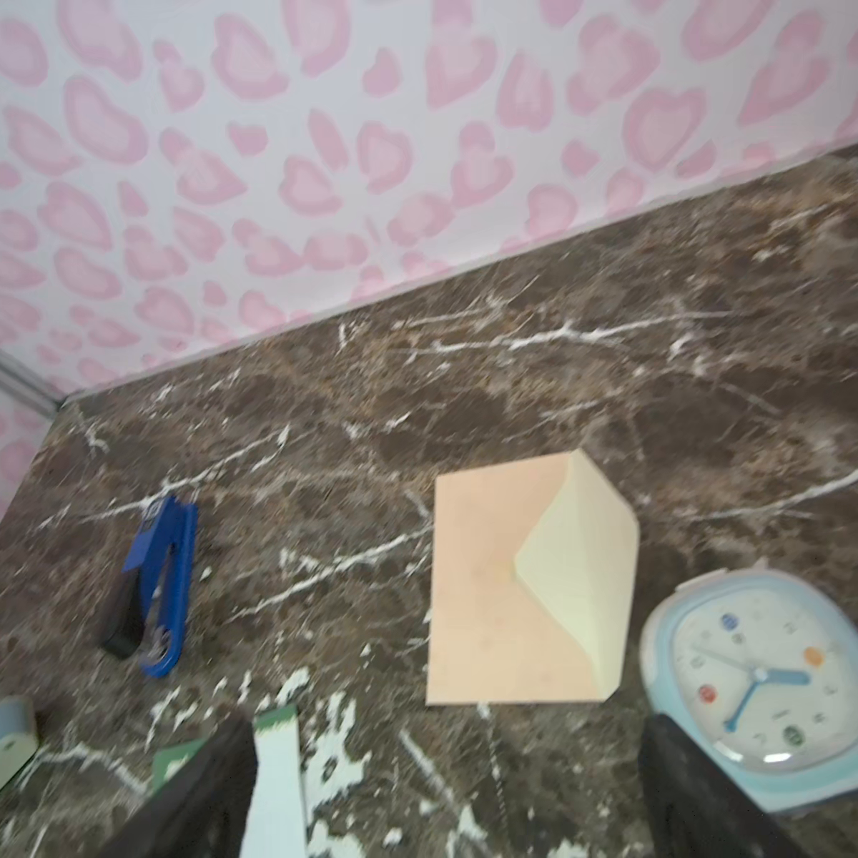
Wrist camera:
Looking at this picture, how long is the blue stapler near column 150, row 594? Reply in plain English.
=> End to end, the blue stapler near column 150, row 594 spans about 12.8 centimeters.
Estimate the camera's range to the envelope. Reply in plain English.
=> Relative to the camera, the envelope sits at a depth of 35.2 centimeters.
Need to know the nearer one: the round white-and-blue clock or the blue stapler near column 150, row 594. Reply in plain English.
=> Between the round white-and-blue clock and the blue stapler near column 150, row 594, the one more in the foreground is the round white-and-blue clock.
